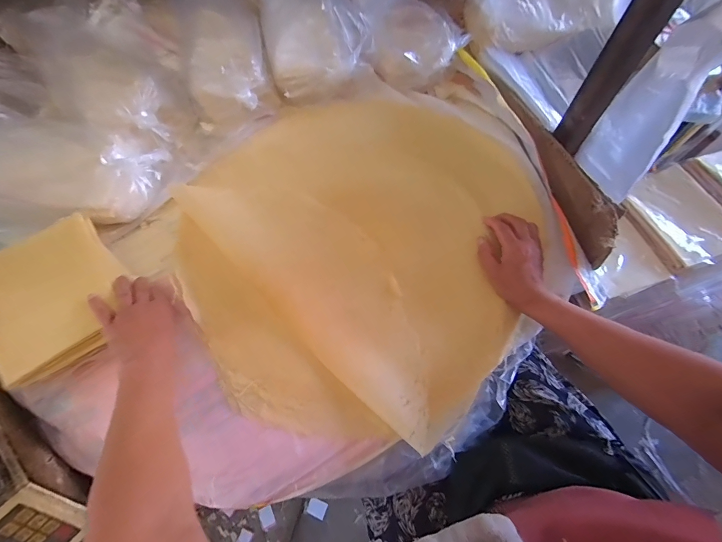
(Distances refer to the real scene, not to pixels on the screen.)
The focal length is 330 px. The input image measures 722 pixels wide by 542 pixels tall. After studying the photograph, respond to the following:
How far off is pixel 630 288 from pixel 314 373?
0.59 m

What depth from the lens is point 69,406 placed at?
416mm

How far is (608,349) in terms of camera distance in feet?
1.18

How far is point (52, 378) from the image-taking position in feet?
1.35

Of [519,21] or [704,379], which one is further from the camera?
[519,21]

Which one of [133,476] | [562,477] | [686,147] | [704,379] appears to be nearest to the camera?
[133,476]

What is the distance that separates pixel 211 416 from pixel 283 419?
8.9 cm

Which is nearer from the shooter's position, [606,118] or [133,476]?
[133,476]

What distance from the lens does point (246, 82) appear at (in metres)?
0.56

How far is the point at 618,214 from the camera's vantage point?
44.0 cm

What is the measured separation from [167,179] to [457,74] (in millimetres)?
586

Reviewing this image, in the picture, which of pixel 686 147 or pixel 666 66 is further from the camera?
pixel 686 147

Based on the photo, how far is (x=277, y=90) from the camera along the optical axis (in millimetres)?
615

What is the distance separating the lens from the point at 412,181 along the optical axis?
55.0 cm

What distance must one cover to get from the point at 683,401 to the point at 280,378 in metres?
0.42

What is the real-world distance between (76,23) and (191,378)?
691mm

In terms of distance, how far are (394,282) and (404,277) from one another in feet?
0.06

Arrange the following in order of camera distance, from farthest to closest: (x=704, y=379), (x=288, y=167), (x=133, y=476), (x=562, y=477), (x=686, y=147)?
(x=686, y=147) → (x=288, y=167) → (x=562, y=477) → (x=704, y=379) → (x=133, y=476)

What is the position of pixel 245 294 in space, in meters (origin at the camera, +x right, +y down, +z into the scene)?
(-0.169, 0.034, 0.474)

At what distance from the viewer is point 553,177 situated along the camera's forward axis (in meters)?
0.52

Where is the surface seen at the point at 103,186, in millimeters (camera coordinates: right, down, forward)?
(-396, -130, 501)

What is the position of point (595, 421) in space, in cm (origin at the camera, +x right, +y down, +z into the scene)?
(33.6, 21.6, 46.7)

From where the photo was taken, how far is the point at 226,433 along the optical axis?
15.88 inches
